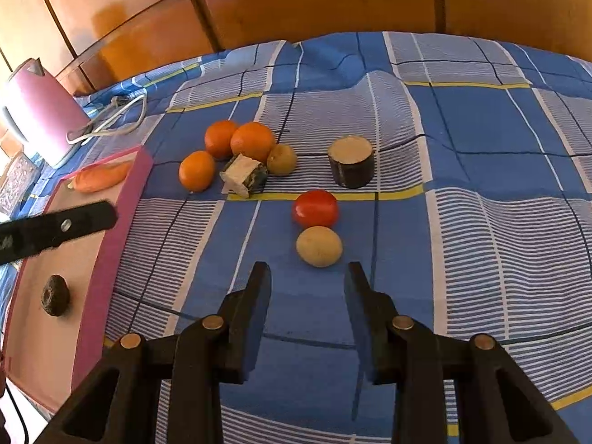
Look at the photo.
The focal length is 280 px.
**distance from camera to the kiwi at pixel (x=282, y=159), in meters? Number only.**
0.226

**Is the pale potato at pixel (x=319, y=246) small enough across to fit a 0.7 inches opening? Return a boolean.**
false

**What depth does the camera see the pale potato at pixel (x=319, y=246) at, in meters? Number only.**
0.167

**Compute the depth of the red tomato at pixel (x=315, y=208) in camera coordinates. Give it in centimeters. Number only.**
18.3

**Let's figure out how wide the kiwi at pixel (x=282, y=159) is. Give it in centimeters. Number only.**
2.5

